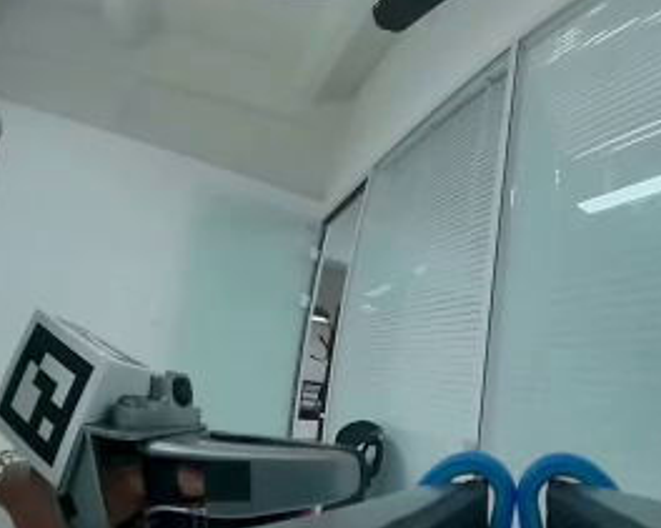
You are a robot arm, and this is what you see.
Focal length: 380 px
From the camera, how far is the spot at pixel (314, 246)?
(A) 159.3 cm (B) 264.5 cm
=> B
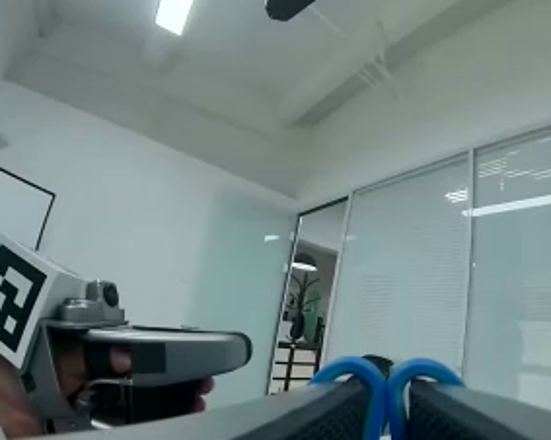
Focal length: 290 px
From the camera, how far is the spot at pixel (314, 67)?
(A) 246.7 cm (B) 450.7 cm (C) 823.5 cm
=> A
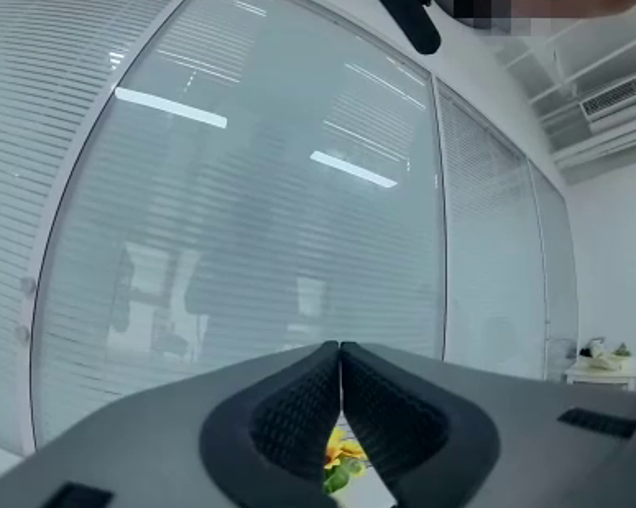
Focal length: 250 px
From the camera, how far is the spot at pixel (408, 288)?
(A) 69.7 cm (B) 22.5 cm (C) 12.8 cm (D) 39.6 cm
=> A
